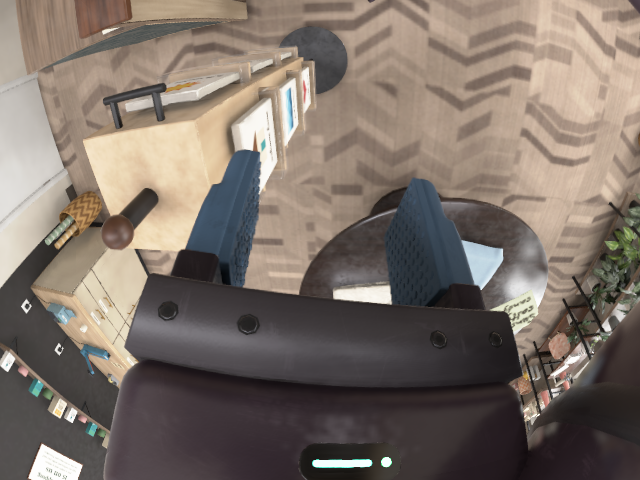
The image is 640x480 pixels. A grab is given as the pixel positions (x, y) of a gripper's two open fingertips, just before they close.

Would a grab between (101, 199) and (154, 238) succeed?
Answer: Yes

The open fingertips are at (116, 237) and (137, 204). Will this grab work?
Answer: Yes

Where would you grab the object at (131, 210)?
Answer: [[102, 199], [152, 241]]

